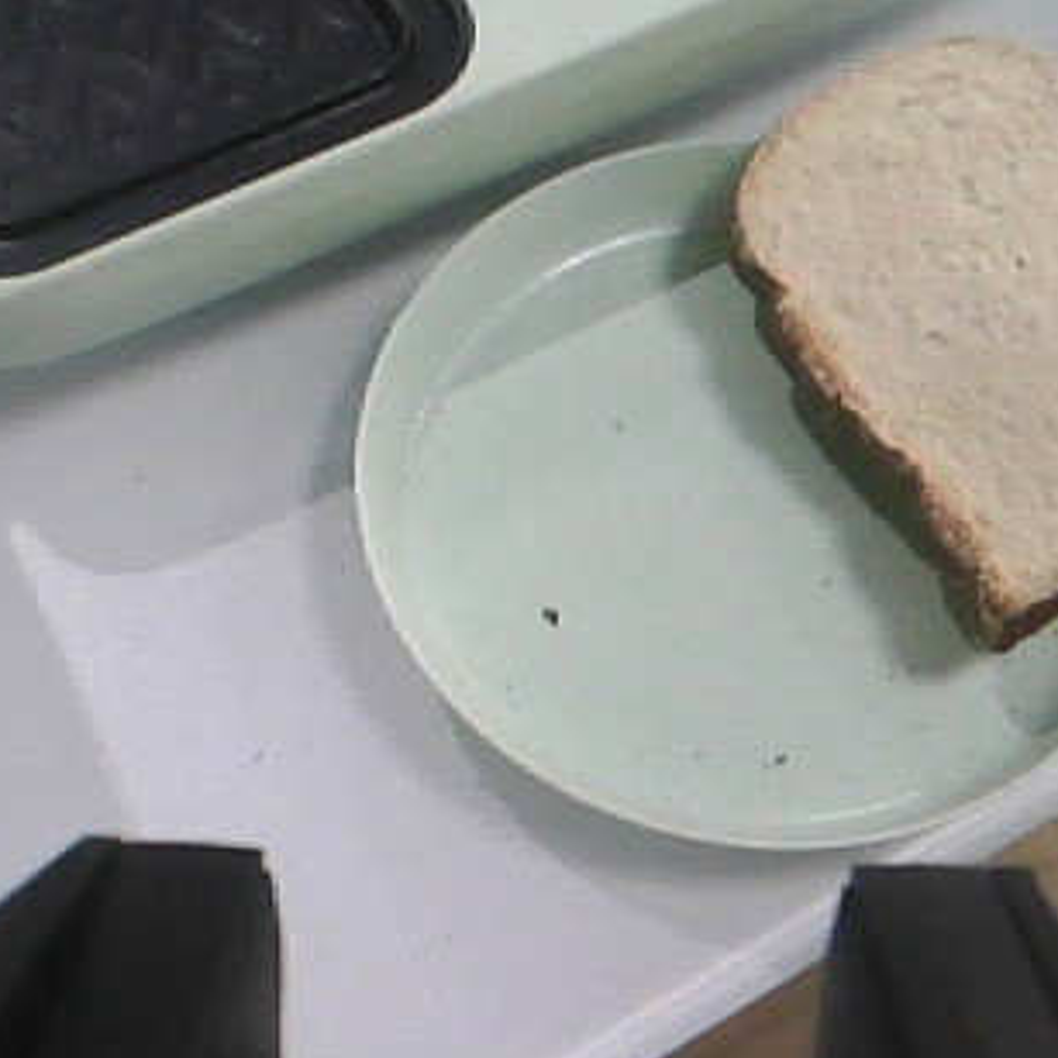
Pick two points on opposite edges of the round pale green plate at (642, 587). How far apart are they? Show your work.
Real span ≈ 17.5 cm
Edges: (435, 270), (975, 802)
Apparent span = √((975 - 435)² + (802 - 270)²) = 758 px
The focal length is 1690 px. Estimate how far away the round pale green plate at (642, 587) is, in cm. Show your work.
Distance from the camera = focal length × real span / apparent span = 1690 × 17.5 / 758 = 39.0 cm
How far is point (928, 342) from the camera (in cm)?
38.3
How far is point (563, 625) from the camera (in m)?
0.38
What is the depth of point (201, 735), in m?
0.37
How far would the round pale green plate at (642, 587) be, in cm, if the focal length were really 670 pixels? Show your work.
Distance from the camera = focal length × real span / apparent span = 670 × 17.5 / 758 = 15.5 cm
